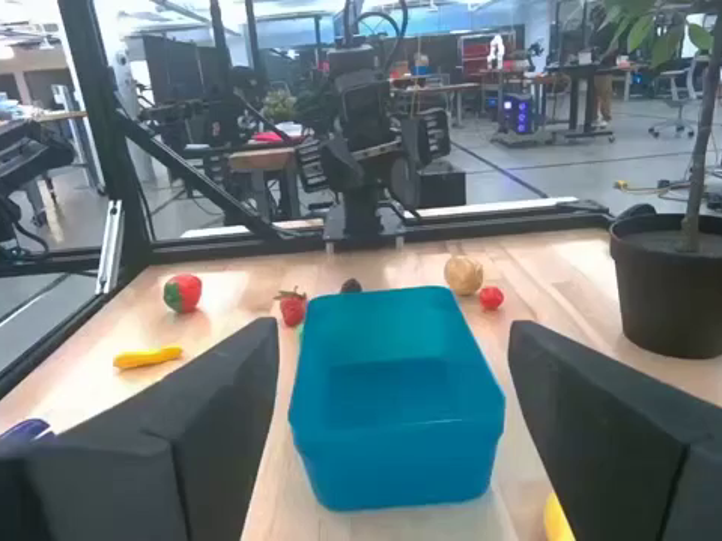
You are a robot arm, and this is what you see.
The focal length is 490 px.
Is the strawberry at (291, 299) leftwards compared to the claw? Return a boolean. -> true
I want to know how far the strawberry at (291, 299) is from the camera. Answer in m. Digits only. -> 0.540
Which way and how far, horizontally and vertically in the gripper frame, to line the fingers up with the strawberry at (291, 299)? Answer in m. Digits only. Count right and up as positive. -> [-0.077, -0.165]
